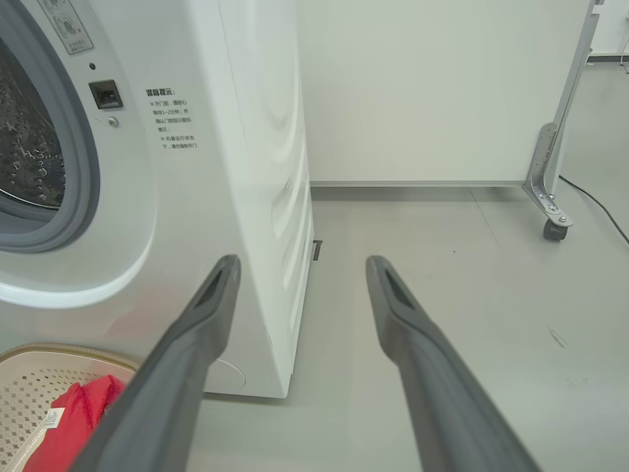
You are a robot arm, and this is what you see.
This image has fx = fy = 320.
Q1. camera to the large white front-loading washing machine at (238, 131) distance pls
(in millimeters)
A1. roughly 264 millimeters

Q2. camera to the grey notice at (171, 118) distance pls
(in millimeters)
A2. roughly 222 millimeters

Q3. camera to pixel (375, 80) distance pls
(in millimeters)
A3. roughly 749 millimeters

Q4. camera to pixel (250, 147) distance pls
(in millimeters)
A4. roughly 293 millimeters

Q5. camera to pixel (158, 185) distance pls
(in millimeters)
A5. roughly 250 millimeters

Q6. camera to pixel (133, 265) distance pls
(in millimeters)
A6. roughly 318 millimeters

